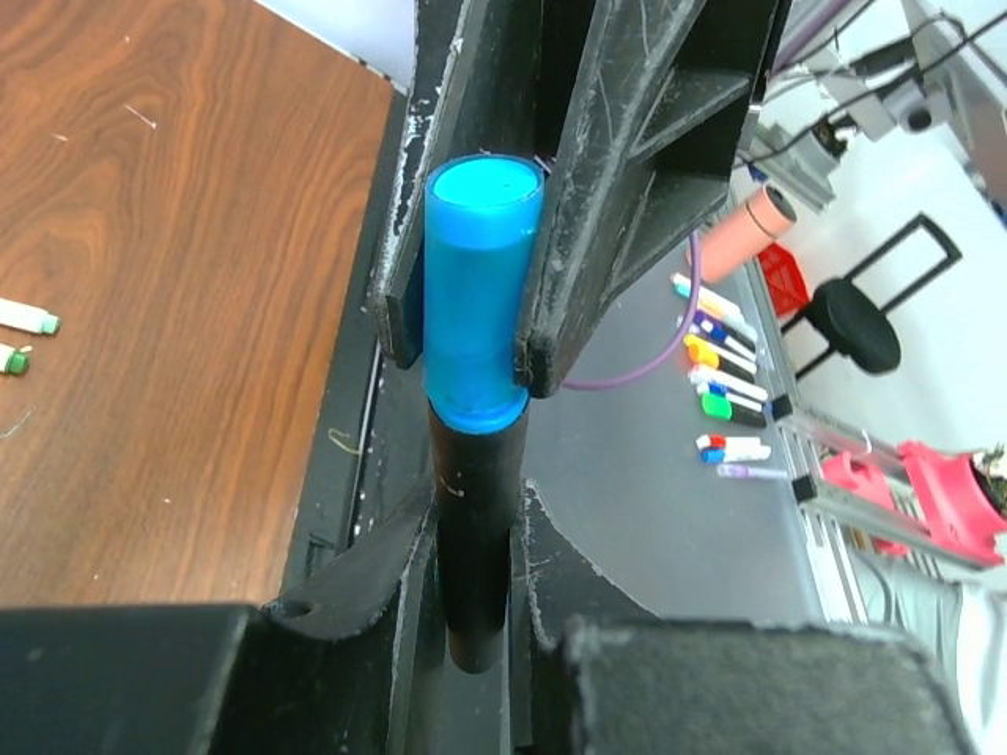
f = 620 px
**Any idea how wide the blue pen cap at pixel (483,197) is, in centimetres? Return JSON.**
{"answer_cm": 1.3}

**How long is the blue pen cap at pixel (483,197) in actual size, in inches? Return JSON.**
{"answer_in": 1.7}

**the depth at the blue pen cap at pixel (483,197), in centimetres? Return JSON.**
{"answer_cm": 7.9}

